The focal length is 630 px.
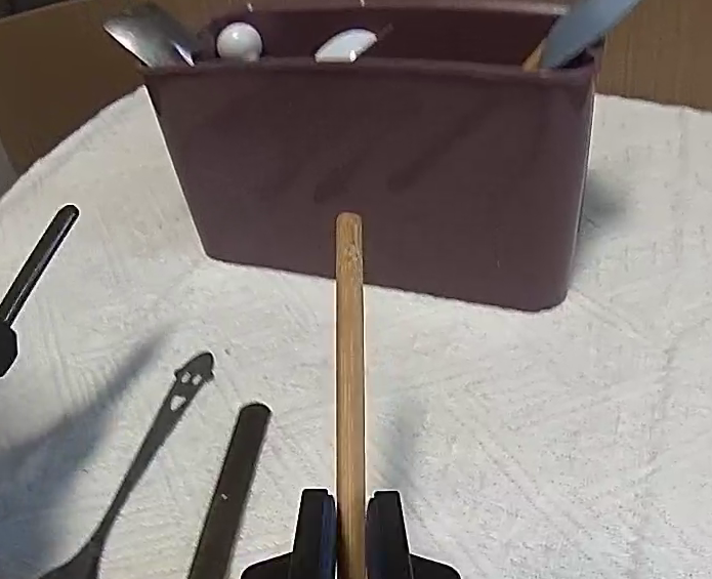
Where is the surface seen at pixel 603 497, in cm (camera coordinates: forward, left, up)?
(18.5, -8.0, -6.6)

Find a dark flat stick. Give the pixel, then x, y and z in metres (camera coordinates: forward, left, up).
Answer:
(221, 522), at (0.197, 0.045, -0.077)

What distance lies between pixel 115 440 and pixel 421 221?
0.485 ft

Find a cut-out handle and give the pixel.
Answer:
[160, 427]

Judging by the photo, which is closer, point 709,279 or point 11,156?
point 709,279

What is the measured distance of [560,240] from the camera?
23.4cm

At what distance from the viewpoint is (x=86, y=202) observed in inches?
15.03

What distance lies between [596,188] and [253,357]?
20.1 centimetres

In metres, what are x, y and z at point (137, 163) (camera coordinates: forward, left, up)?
(0.412, 0.149, 0.089)

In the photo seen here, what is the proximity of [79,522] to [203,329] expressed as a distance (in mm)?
102

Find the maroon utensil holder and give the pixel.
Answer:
(384, 161)

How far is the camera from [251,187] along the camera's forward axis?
0.268 metres

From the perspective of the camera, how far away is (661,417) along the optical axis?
205 mm

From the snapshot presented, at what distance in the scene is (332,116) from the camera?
229 mm

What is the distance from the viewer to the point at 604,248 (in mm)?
282

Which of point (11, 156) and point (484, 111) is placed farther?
point (11, 156)

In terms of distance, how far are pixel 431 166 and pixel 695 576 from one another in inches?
6.54

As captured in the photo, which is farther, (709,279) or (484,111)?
(709,279)

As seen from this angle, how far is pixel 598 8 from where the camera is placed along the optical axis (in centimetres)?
20.1

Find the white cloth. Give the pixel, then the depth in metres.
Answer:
[662,469], 0.189 metres

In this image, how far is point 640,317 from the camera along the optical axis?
9.60 inches

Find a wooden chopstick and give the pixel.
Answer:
[348, 367]
